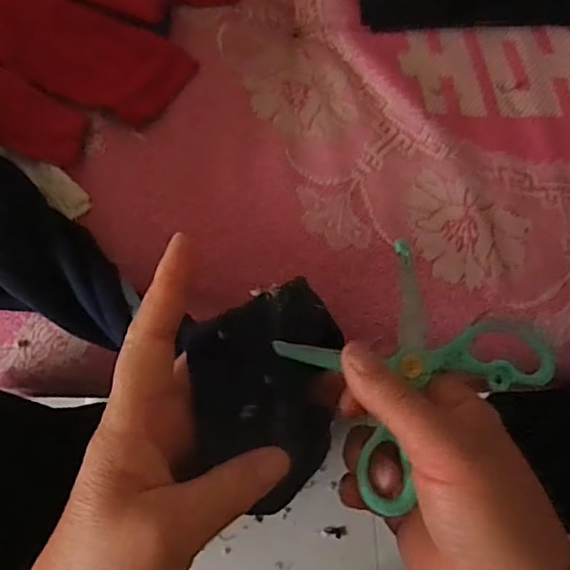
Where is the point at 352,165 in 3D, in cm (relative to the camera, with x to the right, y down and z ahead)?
(5.5, -9.7, 47.9)

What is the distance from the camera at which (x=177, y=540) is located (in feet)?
0.710

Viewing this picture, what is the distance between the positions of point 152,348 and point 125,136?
29.5 cm

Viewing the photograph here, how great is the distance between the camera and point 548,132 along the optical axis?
0.478 m

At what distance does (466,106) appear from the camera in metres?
0.488

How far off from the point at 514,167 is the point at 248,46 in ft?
0.819

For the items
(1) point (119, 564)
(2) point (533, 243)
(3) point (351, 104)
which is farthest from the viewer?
(3) point (351, 104)

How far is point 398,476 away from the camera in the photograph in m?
0.249

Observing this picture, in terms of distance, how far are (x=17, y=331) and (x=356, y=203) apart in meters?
0.285

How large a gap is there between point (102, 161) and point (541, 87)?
368mm

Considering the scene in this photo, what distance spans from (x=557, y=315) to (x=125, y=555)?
369mm

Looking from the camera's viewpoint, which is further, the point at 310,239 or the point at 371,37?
the point at 371,37

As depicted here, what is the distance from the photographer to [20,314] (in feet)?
1.512

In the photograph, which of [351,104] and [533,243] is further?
[351,104]

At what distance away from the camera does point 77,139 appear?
480mm

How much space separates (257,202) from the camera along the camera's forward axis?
471 mm

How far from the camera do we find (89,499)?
0.736 ft

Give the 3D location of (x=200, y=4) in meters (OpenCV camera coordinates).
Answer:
(-0.075, -0.249, 0.534)

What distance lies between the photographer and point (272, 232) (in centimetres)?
46.7

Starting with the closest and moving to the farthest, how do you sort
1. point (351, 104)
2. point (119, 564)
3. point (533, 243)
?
point (119, 564) < point (533, 243) < point (351, 104)

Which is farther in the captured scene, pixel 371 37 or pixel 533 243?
pixel 371 37

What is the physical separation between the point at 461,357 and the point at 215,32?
39.1 centimetres

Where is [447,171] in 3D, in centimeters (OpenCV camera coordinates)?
(12.9, -9.0, 46.6)
